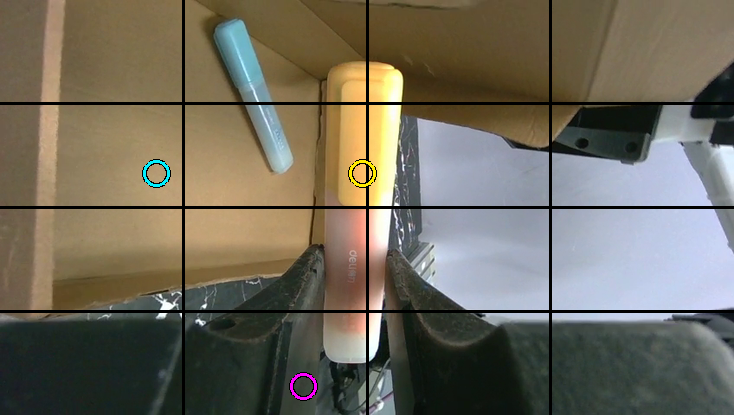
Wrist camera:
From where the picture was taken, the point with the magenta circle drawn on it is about 0.084 m away.
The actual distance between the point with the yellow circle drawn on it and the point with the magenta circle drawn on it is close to 0.065 m.
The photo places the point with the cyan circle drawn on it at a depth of 0.226 m.
